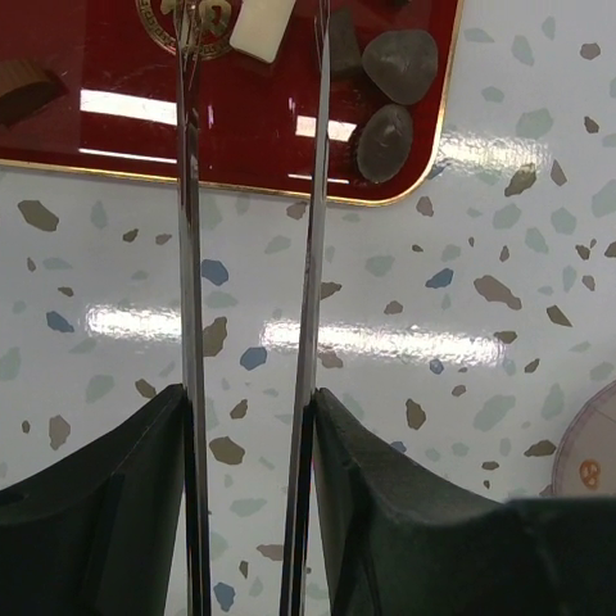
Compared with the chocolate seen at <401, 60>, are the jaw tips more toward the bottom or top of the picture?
bottom
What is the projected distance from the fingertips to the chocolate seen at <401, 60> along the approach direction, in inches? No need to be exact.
6 inches
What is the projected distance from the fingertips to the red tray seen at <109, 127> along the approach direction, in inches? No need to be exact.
6 inches
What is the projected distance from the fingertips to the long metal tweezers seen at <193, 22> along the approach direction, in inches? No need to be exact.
7 inches
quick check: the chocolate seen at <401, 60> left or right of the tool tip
right
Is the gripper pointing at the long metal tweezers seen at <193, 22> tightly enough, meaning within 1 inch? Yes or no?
no
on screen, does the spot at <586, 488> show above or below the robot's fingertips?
below
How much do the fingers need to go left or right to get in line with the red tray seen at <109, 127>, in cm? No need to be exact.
7 centimetres to the left
